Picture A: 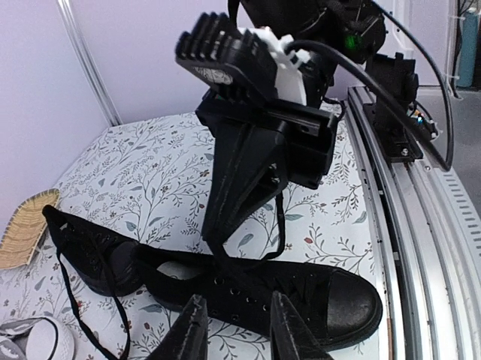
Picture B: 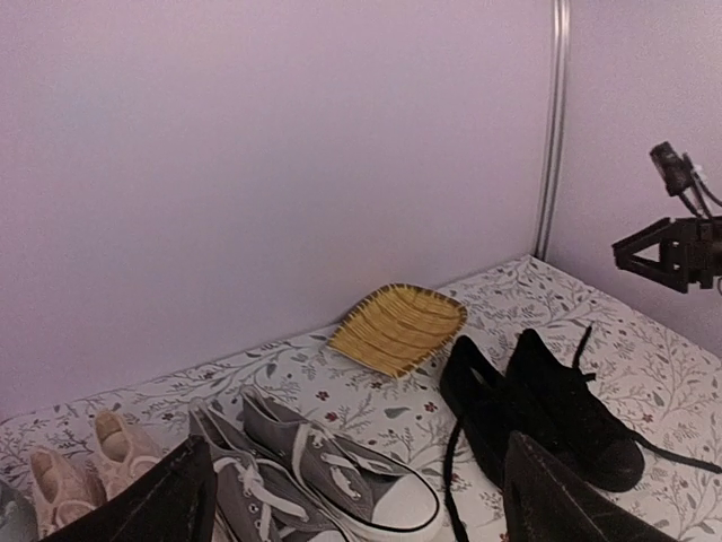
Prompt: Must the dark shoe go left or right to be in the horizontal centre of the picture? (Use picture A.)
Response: right

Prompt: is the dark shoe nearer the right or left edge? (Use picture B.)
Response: right

